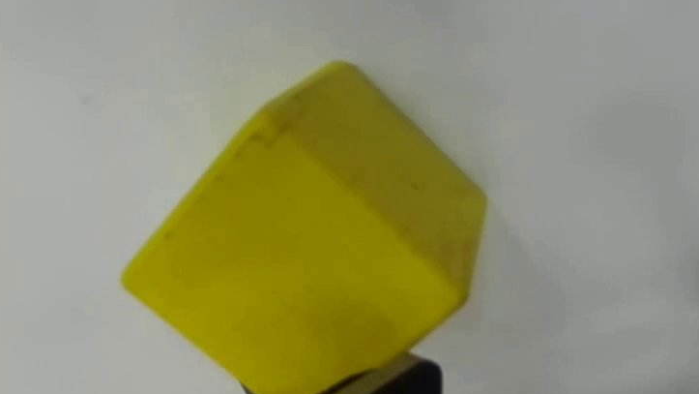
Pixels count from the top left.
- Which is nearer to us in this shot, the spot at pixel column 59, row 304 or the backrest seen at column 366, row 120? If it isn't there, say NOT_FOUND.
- NOT_FOUND
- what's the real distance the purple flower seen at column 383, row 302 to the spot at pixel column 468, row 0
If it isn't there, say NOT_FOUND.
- NOT_FOUND
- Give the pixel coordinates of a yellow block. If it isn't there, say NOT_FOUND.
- column 296, row 246
